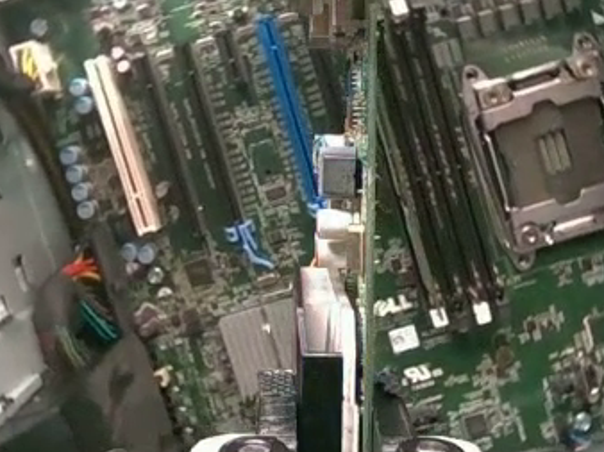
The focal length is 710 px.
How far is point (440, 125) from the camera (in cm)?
33.7
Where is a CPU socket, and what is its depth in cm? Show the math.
Position in the image: (551, 122)
Opposite edges: (533, 68), (580, 235)
Apparent size = sqrt((580 - 533)^2 + (235 - 68)^2) = 173 px
Physical size ≈ 8.4 cm
Depth = focal length * physical size / apparent size = 710 * 8.4 / 173 = 34.5 cm
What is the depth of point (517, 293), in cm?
34.6
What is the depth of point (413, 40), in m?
0.333
